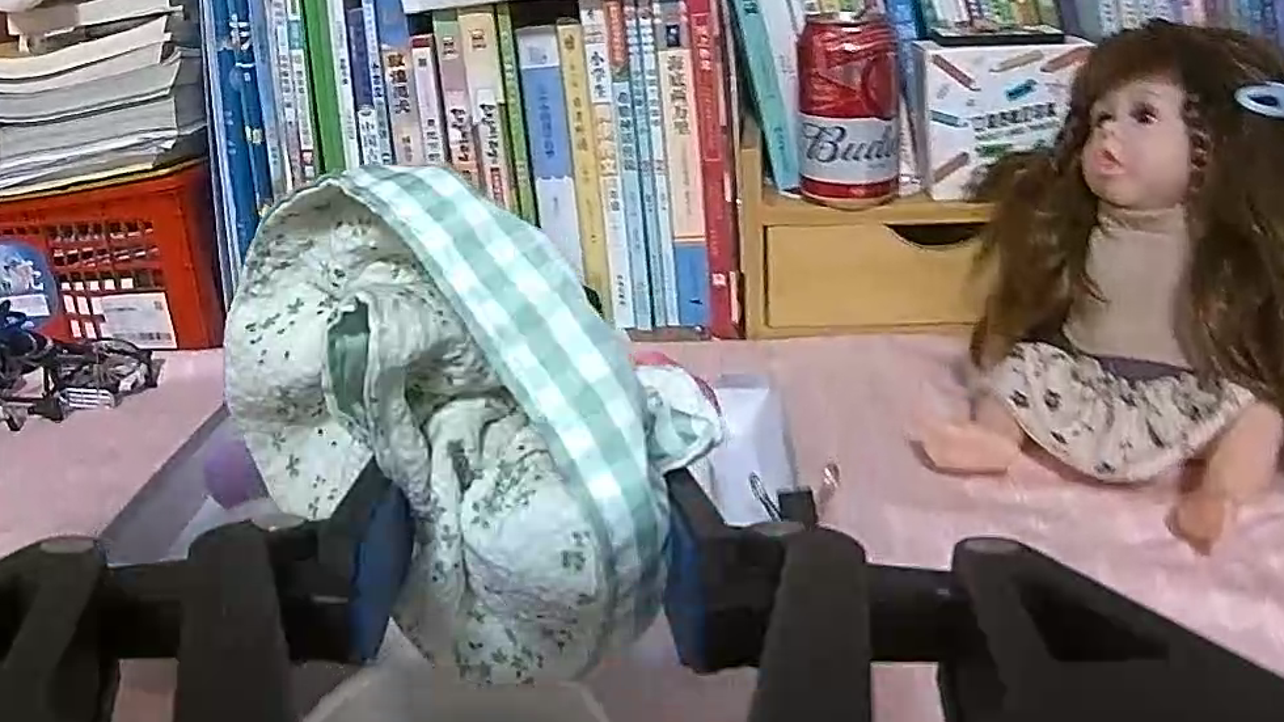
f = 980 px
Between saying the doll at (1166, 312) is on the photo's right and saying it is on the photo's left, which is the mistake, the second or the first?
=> the second
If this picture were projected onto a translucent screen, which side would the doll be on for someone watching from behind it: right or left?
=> left
